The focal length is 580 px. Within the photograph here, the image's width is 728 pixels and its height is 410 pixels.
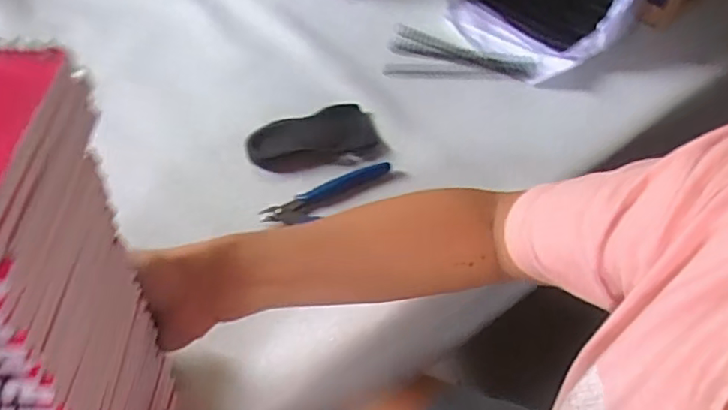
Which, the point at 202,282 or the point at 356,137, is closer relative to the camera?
the point at 202,282

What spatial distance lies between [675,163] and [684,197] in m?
0.022

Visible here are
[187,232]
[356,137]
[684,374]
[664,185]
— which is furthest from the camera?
[356,137]

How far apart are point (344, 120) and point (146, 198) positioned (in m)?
0.192

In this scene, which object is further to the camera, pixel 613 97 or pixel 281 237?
pixel 613 97

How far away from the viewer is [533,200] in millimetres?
354

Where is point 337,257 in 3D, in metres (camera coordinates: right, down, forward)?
(-0.017, 0.033, 0.366)

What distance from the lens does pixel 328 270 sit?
1.196ft

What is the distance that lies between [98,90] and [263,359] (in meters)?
0.340

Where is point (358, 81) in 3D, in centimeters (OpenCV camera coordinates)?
(-0.6, -12.5, 58.9)

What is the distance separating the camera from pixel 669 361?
0.242 meters

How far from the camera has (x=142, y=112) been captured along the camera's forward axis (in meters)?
0.570

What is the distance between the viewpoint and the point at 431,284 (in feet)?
1.262

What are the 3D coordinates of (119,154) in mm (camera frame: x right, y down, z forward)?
(-224, -46, 531)

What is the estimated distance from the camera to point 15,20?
2.105 feet

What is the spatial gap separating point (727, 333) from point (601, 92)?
406mm

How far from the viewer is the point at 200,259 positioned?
0.340 metres

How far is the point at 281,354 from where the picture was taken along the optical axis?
16.49 inches

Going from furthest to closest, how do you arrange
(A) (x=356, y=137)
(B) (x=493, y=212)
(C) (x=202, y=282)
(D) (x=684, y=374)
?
(A) (x=356, y=137), (B) (x=493, y=212), (C) (x=202, y=282), (D) (x=684, y=374)

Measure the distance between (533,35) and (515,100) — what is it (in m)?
0.102

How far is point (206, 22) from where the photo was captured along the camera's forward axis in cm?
64.1

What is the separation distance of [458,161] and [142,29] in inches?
14.66

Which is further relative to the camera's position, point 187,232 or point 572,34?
point 572,34
